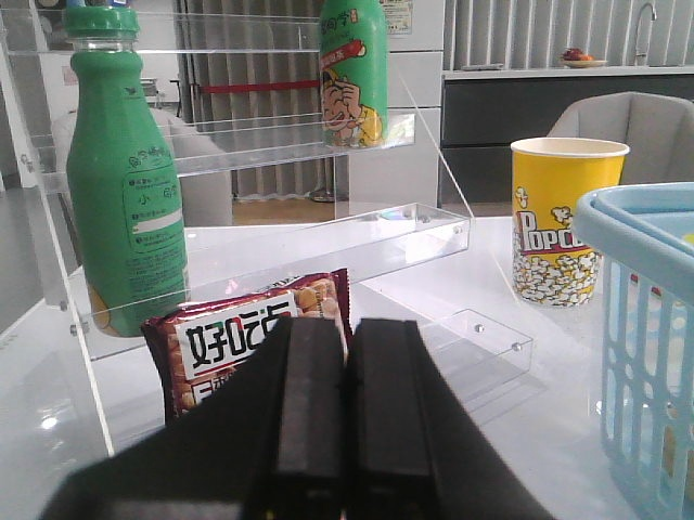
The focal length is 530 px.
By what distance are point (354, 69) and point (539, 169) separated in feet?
0.74

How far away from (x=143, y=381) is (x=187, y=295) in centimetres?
17.9

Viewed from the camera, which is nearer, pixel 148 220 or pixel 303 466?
pixel 303 466

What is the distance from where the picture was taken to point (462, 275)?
0.70 m

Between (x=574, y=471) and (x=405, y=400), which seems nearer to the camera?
(x=405, y=400)

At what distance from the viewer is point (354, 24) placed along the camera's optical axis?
475 mm

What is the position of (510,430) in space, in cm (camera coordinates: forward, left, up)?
(41.1, -12.4, -14.9)

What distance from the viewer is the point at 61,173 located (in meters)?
0.36

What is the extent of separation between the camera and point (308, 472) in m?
0.07

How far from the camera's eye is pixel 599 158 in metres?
0.54

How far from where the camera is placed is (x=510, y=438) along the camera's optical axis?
402 mm

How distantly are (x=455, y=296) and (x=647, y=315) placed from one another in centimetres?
35.2

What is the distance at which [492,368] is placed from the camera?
49.3 cm

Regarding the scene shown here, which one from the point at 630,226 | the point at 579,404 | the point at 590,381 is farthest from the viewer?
the point at 590,381

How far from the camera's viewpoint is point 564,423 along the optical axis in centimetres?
41.8

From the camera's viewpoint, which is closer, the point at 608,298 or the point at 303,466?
the point at 303,466

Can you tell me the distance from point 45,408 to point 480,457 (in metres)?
0.48

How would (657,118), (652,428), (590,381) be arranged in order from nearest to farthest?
(652,428) → (590,381) → (657,118)

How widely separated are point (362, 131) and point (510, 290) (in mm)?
287

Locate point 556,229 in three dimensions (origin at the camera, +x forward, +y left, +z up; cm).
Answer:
(57.2, -22.4, 0.7)

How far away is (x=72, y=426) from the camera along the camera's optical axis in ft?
1.41

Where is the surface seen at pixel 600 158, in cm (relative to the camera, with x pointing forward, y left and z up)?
(53.5, -25.2, 7.7)

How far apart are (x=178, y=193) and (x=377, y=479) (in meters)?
0.32
